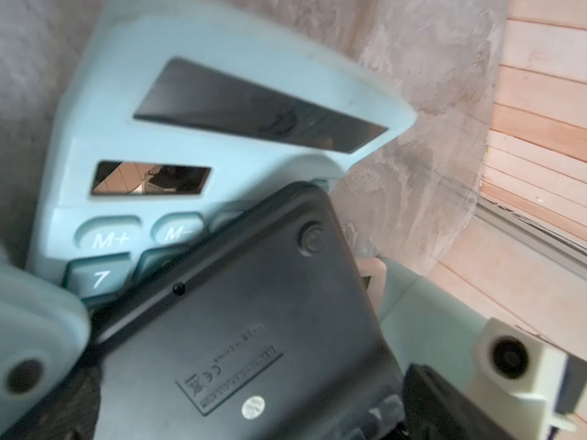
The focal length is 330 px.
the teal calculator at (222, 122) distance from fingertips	0.069 m
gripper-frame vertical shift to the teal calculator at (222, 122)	0.066 m up
